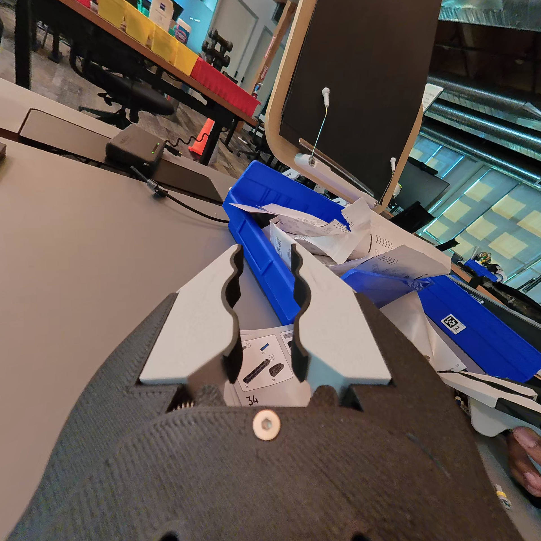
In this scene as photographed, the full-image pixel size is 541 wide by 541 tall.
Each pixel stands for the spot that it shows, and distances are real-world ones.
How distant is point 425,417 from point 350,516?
0.03 metres

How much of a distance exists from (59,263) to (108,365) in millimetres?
152

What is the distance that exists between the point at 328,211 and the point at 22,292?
416 millimetres

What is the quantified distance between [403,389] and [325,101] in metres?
0.36

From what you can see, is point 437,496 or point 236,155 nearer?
point 437,496

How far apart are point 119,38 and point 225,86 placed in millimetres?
530

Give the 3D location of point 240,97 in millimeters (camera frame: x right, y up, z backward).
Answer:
(-186, 1076, -1410)

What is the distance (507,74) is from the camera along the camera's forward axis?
344.0 centimetres

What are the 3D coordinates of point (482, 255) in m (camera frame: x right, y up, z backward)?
(2.086, 0.143, -2.230)

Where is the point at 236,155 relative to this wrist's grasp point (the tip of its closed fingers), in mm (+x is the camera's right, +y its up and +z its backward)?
(-596, 2007, -3833)

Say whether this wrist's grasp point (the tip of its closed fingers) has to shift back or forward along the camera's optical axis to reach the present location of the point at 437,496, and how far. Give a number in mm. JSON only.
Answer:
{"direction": "back", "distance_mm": 112}

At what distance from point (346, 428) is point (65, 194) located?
295mm

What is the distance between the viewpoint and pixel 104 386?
61mm

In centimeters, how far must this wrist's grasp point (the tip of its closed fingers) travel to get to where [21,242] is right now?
18.0

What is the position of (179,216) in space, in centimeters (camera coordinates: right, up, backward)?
(-12.1, 7.2, -30.1)

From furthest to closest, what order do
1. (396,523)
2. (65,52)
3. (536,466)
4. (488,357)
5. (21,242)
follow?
(65,52)
(488,357)
(536,466)
(21,242)
(396,523)

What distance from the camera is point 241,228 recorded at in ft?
0.96

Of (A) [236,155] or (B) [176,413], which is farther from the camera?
(A) [236,155]

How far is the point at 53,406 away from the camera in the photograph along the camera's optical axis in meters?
0.11

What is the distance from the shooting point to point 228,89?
1357mm

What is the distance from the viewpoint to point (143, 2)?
7.145 ft

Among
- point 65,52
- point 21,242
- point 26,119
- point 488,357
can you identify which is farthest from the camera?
point 65,52

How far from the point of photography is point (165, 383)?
62 mm

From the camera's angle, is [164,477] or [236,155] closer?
[164,477]

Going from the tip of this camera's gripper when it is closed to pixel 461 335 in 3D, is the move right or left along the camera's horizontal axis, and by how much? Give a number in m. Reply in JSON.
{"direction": "right", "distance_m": 0.457}

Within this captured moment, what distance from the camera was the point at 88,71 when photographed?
1.47 meters
